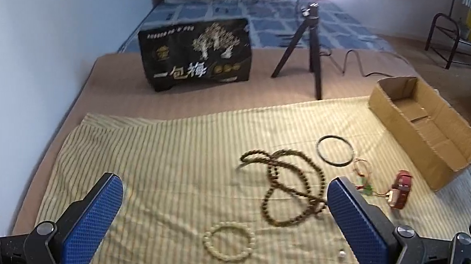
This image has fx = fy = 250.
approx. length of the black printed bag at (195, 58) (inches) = 9
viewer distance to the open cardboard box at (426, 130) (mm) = 403
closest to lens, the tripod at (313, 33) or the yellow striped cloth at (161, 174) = yellow striped cloth
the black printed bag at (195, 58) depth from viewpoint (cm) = 51
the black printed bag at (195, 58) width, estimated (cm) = 12
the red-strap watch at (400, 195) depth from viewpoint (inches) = 10
